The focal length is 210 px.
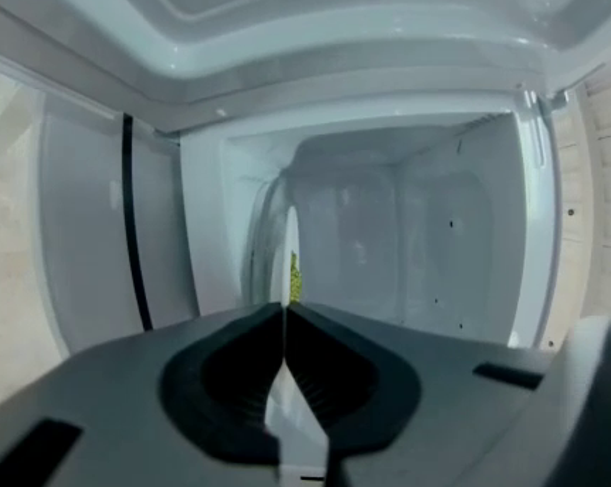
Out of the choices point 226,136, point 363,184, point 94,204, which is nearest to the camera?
point 94,204

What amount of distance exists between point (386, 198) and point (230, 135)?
10.52 inches

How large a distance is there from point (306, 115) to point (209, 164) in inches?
2.67

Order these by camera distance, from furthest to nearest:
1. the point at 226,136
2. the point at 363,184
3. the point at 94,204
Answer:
the point at 363,184 > the point at 226,136 > the point at 94,204

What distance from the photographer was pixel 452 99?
9.2 cm

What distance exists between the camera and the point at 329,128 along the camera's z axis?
11.1cm

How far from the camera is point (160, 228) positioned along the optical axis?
12.8cm

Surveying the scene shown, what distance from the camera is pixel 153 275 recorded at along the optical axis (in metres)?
0.124

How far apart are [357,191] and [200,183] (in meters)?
0.248

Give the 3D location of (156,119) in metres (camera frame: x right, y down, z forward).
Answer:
(-0.084, -0.067, 0.090)

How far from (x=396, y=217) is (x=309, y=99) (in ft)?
0.889

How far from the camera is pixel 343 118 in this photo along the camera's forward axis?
4.04 inches

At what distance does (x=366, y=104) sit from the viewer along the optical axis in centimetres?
9.8

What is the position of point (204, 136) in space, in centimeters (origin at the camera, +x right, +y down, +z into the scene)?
(-6.3, -6.6, 11.3)

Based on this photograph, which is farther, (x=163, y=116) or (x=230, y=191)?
(x=230, y=191)

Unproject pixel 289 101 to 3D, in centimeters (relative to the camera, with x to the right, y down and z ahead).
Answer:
(-0.7, -7.2, 9.3)

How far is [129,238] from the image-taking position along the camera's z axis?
0.104m

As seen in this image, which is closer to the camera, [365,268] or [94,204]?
[94,204]

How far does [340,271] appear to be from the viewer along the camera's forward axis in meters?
0.362

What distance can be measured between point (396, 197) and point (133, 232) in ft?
1.070

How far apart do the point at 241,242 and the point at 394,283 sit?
0.987ft

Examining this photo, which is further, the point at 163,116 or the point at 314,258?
the point at 314,258

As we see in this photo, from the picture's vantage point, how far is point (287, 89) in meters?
0.082
